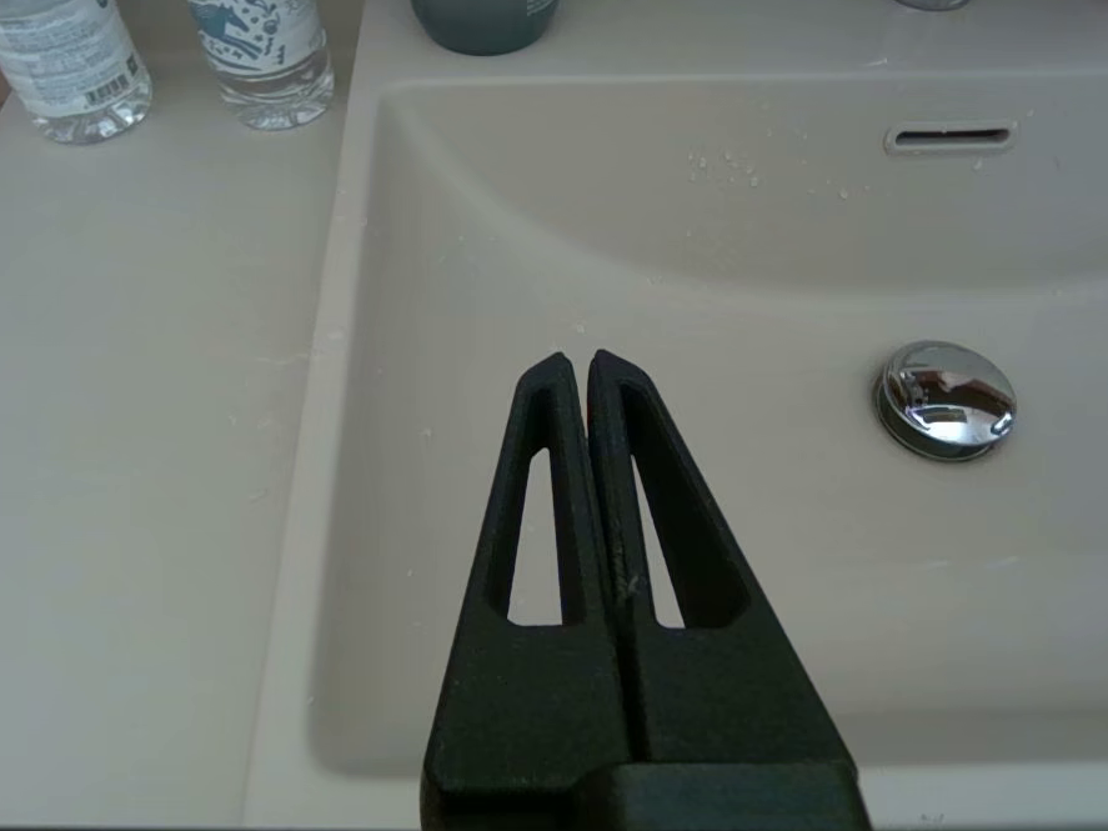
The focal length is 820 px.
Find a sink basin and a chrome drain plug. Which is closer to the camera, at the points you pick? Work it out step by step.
Sink basin: pixel (1037, 597), depth ≈ 37.5 cm
Chrome drain plug: pixel (942, 398), depth ≈ 42.3 cm
Comparison: 37.5 < 42.3
Closer: sink basin
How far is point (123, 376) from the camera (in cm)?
37.1
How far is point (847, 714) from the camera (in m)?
0.34
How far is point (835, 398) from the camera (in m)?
0.44
